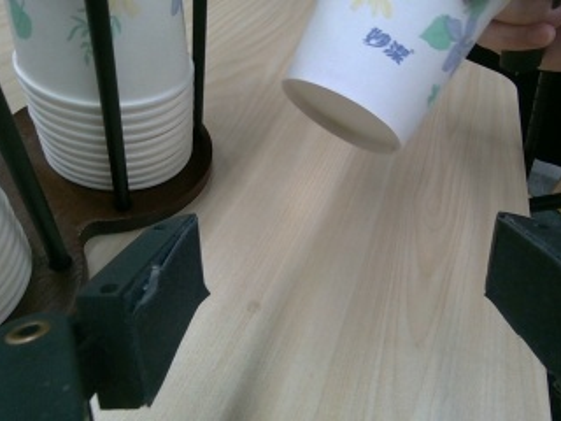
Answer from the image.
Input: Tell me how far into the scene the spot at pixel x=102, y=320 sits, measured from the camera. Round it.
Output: 7 cm.
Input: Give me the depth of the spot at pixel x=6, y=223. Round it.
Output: 14 cm.
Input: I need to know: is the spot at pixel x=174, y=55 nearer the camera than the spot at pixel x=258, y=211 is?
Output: Yep.
